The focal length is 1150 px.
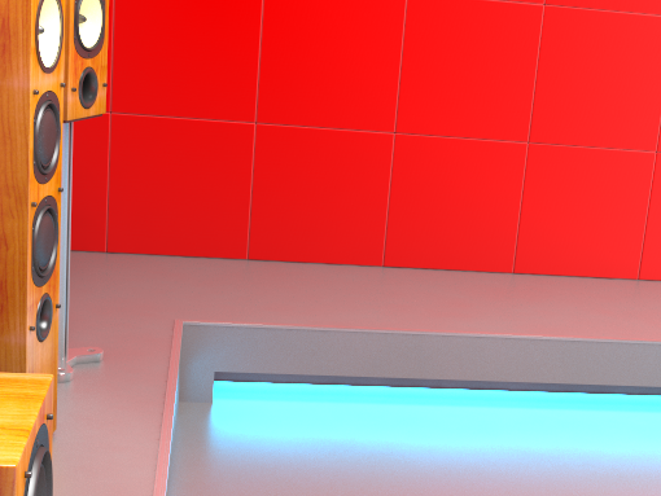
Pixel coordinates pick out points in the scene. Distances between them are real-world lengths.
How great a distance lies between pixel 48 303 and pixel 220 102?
5.87 feet

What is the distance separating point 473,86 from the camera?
4.14 meters

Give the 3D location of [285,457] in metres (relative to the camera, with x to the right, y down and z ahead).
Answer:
(-0.12, 0.57, 3.13)

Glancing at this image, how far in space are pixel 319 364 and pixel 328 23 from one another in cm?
127

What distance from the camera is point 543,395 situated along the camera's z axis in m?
3.76

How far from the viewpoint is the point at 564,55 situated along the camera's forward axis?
13.6 ft

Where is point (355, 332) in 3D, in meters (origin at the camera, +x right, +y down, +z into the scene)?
(0.08, 0.26, 3.48)

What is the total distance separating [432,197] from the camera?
13.9 ft

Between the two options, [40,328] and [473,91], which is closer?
[40,328]

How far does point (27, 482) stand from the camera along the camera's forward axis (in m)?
1.65

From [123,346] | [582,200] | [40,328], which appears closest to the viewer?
[40,328]

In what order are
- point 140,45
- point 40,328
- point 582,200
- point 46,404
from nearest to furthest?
point 46,404 → point 40,328 → point 140,45 → point 582,200

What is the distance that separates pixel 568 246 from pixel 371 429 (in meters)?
1.34

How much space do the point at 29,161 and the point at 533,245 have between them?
2.48 m

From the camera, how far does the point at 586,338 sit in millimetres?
3552

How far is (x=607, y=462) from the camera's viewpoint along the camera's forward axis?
324cm

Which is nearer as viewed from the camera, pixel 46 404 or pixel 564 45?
pixel 46 404

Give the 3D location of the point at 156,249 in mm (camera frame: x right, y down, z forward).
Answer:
(-623, 5, 4177)

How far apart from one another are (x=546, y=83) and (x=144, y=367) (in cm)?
194

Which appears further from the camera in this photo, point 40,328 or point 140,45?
point 140,45

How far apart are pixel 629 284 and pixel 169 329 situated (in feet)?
6.12

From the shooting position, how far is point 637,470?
320 centimetres

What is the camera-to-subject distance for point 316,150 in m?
4.15
